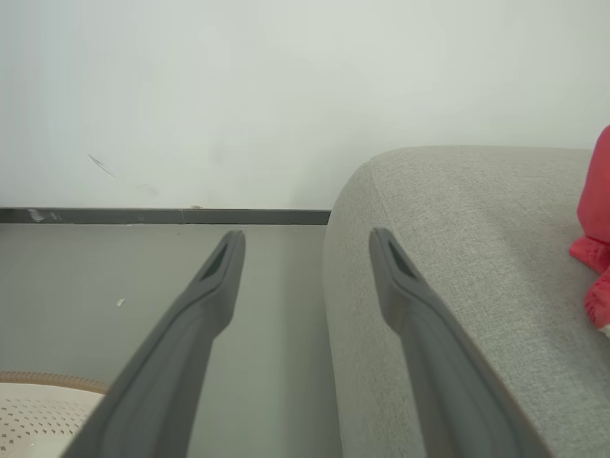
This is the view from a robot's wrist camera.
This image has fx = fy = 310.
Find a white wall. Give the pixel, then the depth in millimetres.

(x=199, y=95), 602 millimetres

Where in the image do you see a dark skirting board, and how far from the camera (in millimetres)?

(x=156, y=216), 775 millimetres

